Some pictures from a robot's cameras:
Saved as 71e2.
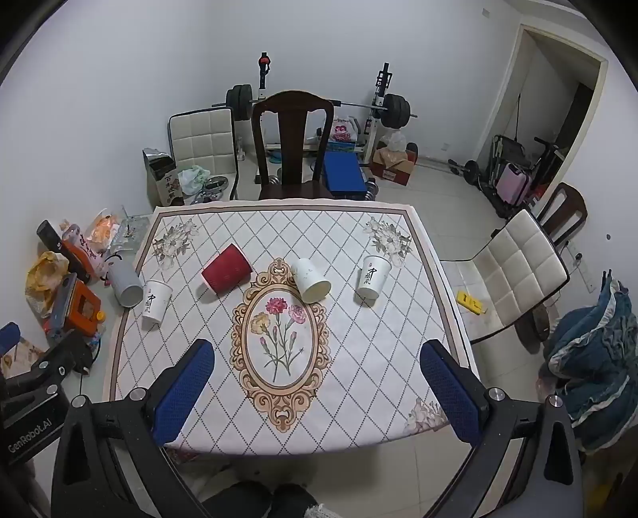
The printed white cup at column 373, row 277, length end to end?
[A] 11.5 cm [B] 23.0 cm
A
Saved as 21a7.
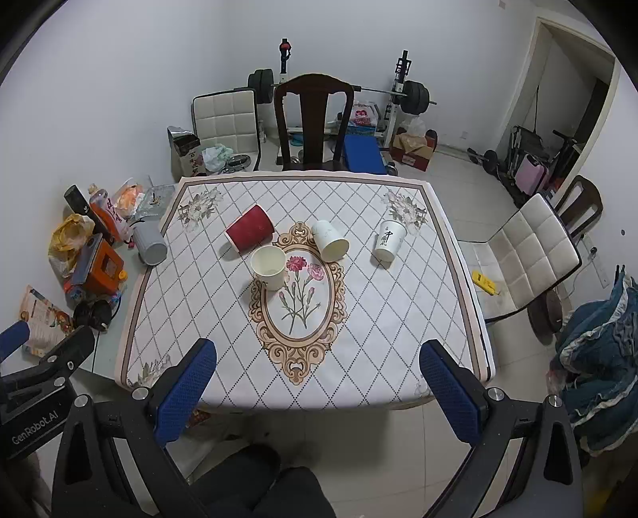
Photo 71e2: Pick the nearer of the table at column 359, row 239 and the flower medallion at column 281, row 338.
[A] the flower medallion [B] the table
A
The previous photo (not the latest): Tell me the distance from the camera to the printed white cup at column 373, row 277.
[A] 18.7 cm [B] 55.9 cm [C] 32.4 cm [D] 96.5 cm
B
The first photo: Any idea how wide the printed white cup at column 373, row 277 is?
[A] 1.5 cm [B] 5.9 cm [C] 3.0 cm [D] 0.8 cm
B
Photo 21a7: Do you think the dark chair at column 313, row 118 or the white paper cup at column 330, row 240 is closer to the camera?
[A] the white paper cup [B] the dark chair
A
